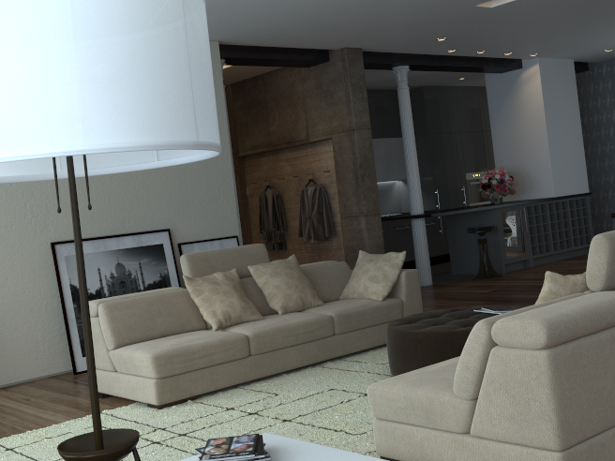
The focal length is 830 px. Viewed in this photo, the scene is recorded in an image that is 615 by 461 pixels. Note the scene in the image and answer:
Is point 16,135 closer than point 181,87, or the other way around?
point 16,135

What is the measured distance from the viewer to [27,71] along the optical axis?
156 cm

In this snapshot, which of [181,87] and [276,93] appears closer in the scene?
[181,87]

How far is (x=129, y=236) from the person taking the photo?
303 inches

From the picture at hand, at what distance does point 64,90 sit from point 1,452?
374cm

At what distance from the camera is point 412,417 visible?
11.9ft

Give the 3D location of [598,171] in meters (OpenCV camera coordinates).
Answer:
(4.75, -0.97, 13.55)

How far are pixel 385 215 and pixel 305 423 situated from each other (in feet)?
28.7

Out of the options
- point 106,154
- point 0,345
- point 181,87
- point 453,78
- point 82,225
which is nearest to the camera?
point 181,87

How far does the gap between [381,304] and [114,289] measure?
2.45m

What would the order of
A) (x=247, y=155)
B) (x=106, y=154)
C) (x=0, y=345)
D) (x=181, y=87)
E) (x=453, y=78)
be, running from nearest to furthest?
(x=181, y=87), (x=106, y=154), (x=0, y=345), (x=247, y=155), (x=453, y=78)

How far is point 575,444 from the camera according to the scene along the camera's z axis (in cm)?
315

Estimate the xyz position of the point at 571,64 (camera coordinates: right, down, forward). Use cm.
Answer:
(404, -255, 1263)

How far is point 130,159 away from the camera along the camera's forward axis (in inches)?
88.4

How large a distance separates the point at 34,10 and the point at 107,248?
242 inches

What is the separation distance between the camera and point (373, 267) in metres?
6.95

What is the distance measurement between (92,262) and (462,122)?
28.5 ft

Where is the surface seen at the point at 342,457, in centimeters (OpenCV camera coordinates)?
(14, 91, 341)

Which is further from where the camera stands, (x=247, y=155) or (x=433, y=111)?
(x=433, y=111)

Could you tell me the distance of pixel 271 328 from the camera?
5981 mm

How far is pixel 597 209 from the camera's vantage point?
44.8ft

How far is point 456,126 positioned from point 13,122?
13.2 meters

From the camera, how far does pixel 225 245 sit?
8356 mm
